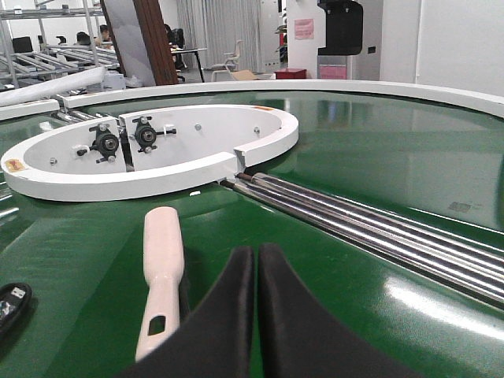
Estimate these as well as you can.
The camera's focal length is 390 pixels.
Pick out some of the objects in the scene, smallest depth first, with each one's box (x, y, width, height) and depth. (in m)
1. metal rod: [233, 183, 271, 125]; 0.374 m
2. metal rod: [250, 173, 254, 107]; 0.615 m

